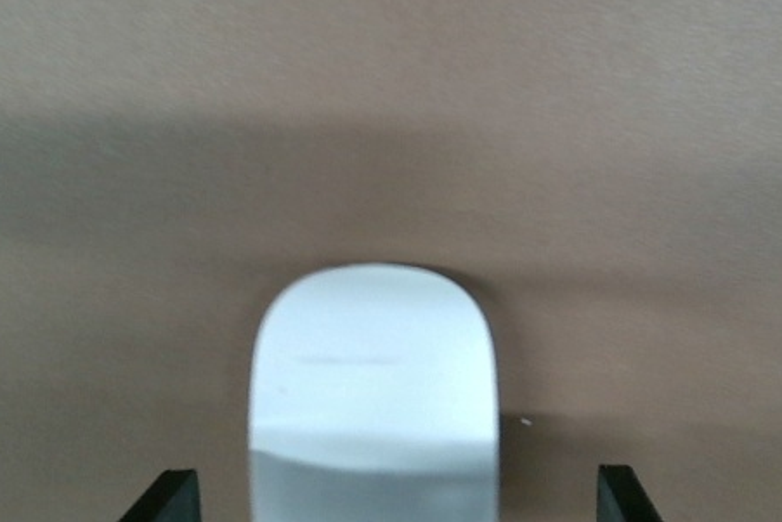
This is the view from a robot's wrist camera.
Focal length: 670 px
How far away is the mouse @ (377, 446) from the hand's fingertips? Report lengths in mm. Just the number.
12

